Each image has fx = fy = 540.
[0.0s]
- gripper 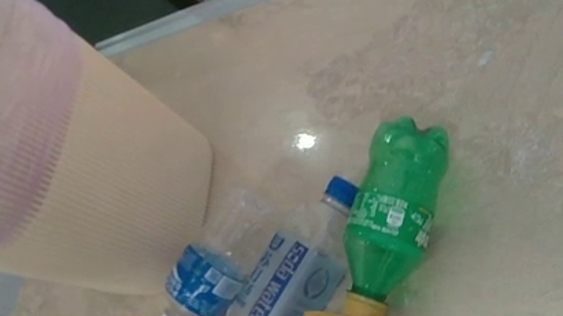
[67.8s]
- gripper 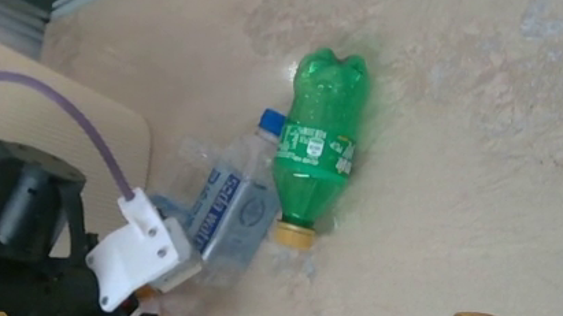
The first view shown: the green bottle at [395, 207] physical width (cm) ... 5.8
